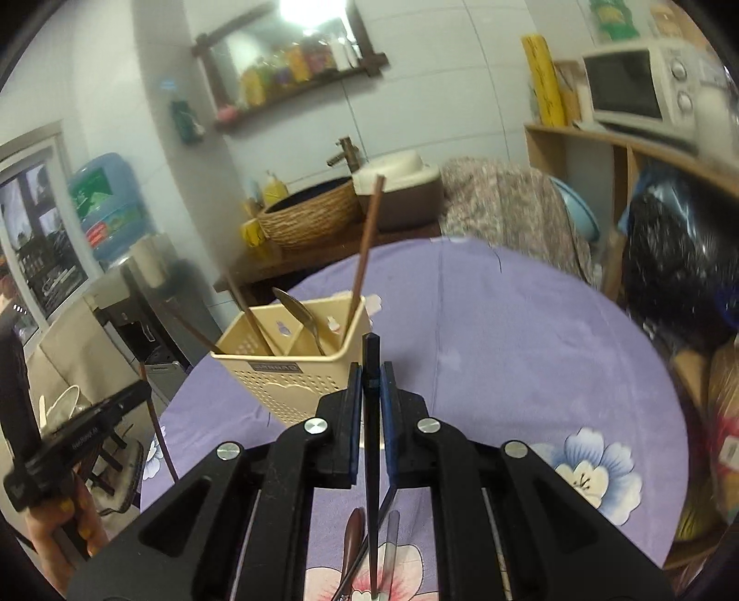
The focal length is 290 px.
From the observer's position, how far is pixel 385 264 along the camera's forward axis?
57.5 centimetres

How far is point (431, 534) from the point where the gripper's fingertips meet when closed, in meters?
0.186

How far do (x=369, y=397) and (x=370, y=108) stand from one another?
3.786 ft

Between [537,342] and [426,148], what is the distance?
977 millimetres

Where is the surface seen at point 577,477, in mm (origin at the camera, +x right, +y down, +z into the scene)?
(191, 164, 168)

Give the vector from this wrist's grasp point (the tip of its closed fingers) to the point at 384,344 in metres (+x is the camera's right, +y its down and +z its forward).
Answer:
(0.020, 0.029, 0.275)

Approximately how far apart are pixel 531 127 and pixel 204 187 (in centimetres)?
132.7

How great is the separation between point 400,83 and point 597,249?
40.19 inches

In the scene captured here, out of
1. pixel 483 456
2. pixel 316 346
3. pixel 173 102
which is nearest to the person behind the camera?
pixel 483 456

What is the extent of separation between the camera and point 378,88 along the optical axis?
897mm

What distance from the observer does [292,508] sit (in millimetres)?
44

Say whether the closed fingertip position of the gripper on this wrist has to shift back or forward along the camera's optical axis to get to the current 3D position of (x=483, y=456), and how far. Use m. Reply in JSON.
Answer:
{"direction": "back", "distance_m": 0.063}

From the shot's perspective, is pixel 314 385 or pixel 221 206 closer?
pixel 314 385

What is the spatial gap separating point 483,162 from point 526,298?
25.27 inches

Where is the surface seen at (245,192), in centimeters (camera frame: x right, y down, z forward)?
(-58.1, -49.9, 117.3)

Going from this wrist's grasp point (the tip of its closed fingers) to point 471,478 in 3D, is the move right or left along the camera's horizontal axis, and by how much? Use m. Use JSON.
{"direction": "right", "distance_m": 0.022}

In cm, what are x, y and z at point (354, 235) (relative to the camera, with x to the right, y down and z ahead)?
(-4.5, -18.8, 83.0)

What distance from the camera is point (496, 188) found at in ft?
2.116

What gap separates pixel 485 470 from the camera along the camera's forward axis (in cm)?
6.1

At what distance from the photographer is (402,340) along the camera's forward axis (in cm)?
39.7

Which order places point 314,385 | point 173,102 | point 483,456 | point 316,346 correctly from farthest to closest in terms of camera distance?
1. point 173,102
2. point 316,346
3. point 314,385
4. point 483,456

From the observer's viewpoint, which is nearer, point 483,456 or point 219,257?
point 483,456

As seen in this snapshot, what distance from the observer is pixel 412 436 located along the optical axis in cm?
7.6

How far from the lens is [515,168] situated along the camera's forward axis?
64.9cm

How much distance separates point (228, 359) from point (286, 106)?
114.8cm

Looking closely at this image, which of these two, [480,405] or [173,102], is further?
[173,102]

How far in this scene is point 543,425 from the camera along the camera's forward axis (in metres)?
0.228
